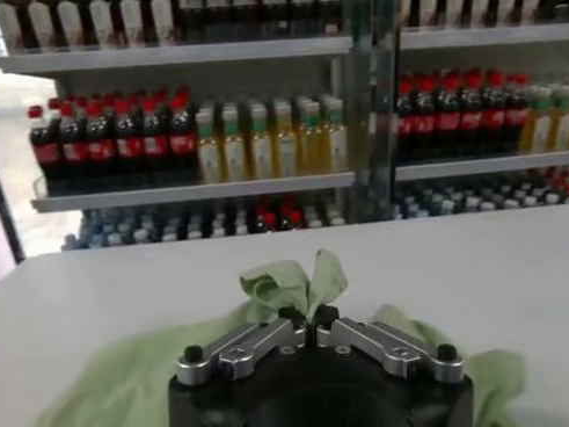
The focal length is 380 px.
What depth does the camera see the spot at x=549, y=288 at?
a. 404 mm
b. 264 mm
a

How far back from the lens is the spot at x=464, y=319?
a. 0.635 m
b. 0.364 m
b

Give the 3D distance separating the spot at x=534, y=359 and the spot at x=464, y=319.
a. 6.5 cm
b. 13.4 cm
a

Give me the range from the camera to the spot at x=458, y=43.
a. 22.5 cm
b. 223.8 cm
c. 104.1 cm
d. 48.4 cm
c

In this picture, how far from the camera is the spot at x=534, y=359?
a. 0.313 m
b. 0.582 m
a

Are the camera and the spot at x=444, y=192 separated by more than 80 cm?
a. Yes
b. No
a

